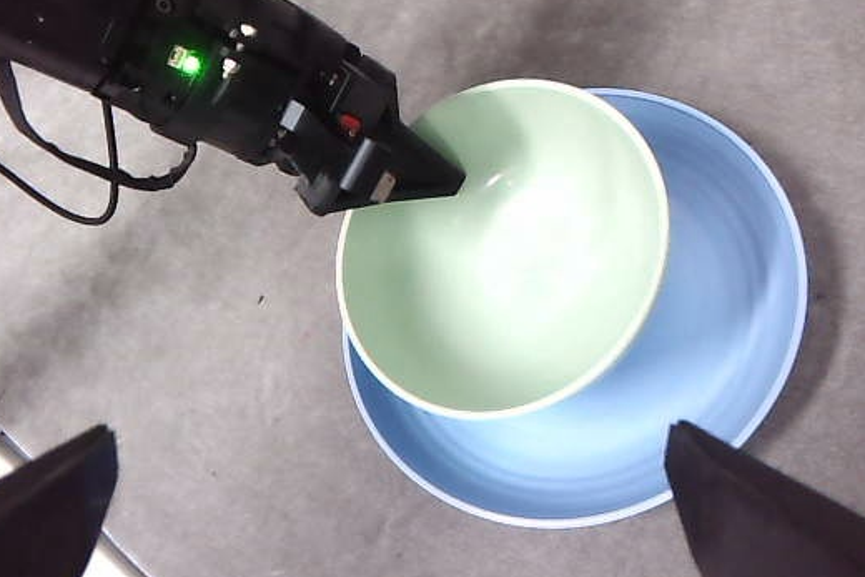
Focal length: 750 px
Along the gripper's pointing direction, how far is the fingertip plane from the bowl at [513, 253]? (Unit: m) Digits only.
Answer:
0.213
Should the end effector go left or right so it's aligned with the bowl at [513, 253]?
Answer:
right
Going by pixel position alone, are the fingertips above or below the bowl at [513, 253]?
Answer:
below
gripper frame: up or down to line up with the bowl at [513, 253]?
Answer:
down
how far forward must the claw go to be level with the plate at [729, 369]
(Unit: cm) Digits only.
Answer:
15.6
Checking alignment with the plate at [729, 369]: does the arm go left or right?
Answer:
right
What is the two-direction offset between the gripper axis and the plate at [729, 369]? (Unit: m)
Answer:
0.132 right and 0.072 down
